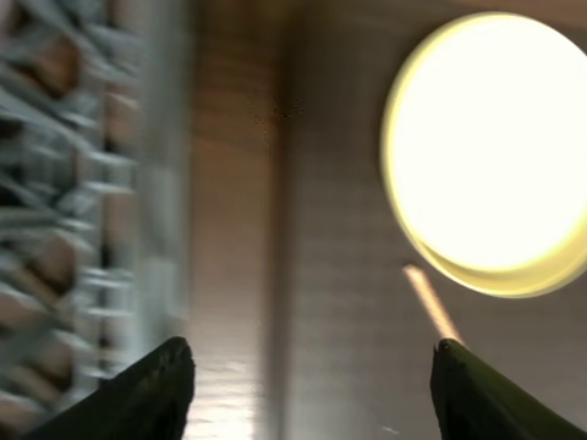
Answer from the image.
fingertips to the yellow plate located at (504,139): 0.25 metres
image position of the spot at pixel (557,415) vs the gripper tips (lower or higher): lower
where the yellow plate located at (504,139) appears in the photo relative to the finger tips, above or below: above
